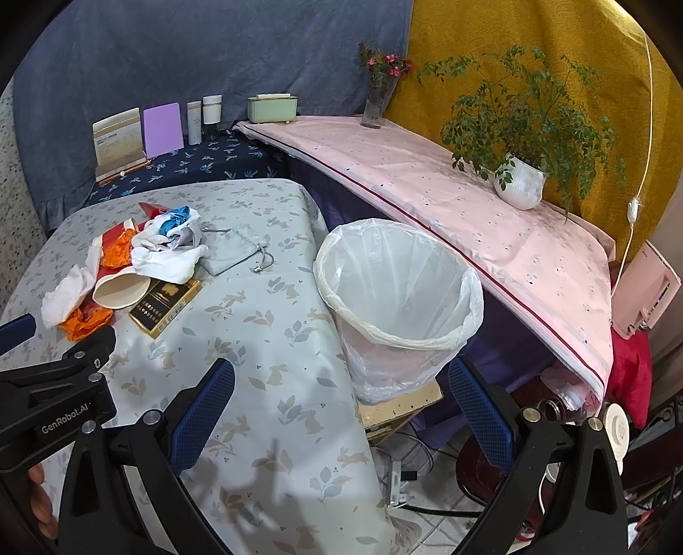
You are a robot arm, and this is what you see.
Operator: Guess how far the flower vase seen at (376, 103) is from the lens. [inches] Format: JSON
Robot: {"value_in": 39}
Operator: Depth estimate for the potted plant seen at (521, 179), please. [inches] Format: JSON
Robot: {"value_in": 22}
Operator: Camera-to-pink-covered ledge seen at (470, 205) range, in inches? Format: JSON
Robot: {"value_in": 21}
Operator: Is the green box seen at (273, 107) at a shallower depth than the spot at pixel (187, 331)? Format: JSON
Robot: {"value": false}
